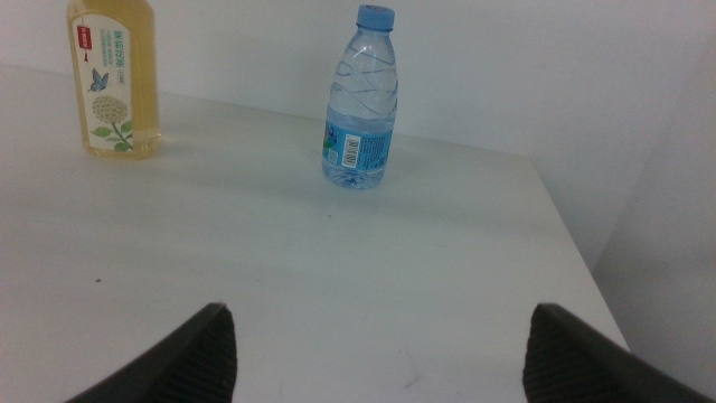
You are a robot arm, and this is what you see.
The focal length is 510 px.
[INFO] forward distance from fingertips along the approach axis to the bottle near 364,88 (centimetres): 35.2
